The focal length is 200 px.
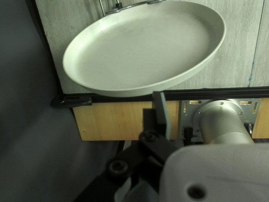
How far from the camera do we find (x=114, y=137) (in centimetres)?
59.4

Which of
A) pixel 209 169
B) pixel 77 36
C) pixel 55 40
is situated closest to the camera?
pixel 209 169

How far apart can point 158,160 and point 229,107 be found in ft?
1.413

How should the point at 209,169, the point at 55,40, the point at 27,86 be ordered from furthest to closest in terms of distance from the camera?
the point at 55,40, the point at 27,86, the point at 209,169

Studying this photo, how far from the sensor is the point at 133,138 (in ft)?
1.922

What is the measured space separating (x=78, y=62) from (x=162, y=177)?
11.85 inches

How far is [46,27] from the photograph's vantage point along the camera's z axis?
0.464 meters

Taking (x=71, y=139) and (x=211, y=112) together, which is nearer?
(x=211, y=112)

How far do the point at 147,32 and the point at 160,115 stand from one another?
295mm

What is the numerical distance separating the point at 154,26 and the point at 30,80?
0.293 metres

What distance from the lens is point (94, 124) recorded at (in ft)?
1.907

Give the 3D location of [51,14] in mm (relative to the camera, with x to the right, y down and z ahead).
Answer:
(-184, -191, 449)

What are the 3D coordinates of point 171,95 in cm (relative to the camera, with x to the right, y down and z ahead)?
(9.0, -1.3, 49.2)

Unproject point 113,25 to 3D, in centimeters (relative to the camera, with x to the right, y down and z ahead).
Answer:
(-4.2, -15.3, 40.6)

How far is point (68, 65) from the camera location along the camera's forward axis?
0.317 m

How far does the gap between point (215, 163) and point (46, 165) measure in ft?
1.557

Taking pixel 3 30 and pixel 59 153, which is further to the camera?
pixel 59 153

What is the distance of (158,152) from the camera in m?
0.095

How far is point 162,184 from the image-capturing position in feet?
0.235

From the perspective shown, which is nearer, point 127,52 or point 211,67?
point 127,52

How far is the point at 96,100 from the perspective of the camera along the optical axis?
1.720 ft

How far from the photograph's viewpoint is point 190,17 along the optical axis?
357mm

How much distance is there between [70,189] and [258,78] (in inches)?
21.50
